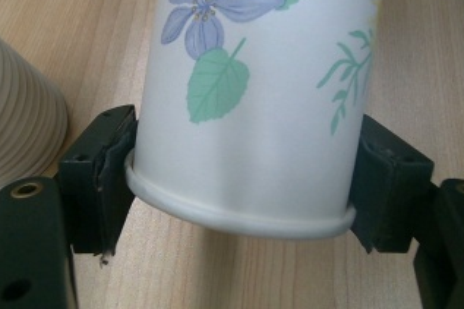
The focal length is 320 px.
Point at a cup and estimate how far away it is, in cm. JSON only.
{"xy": [251, 90], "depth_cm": 5.2}
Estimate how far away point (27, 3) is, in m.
0.206
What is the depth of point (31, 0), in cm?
20.7
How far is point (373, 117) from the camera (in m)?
0.166
